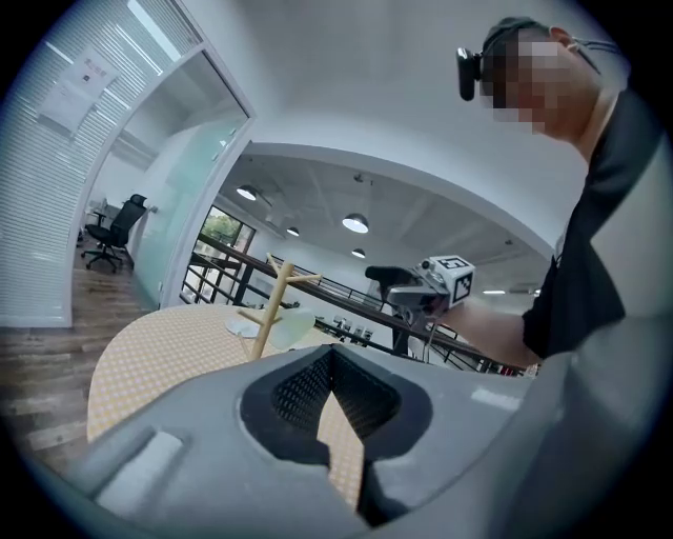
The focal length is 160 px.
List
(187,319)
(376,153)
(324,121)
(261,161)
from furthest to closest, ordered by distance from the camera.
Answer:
(261,161)
(324,121)
(376,153)
(187,319)

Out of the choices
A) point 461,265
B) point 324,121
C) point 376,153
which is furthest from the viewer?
point 324,121

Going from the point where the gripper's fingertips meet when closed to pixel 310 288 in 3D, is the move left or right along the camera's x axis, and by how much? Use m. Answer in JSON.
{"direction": "left", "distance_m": 0.174}

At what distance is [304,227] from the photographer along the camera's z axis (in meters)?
6.71

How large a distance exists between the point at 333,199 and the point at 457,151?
4001 mm

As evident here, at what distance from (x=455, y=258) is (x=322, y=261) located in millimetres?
6484

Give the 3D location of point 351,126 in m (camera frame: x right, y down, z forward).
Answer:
(0.182, -1.354, 1.232)

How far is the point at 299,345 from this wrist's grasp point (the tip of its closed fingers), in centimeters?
63.0

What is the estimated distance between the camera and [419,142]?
1108 millimetres

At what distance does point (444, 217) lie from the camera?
344.9 cm

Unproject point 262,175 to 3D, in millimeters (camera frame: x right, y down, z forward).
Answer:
(-2179, -2851, 4288)

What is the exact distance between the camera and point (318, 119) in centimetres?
130.9

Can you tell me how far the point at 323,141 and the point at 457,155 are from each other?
1.25m

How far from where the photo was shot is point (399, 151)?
1.13 meters

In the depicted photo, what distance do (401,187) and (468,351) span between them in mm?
3376

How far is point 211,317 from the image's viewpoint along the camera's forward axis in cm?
54.8

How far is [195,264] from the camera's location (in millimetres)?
4387

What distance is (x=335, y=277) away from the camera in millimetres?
6611

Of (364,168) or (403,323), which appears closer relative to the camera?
(403,323)

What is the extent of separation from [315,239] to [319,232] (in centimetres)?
34.2

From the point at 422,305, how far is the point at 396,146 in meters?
1.49

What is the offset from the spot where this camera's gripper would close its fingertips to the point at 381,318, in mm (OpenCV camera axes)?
(335, 311, 963)

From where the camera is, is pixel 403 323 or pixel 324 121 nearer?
pixel 403 323

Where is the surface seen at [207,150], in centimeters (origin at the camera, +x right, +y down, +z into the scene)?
(-134.5, -126.3, 120.6)

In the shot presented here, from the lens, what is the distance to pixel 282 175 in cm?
420.2

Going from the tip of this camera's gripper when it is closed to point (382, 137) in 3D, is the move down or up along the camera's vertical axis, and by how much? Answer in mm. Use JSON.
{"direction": "up", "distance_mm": 1232}

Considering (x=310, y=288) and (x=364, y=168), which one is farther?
(x=364, y=168)
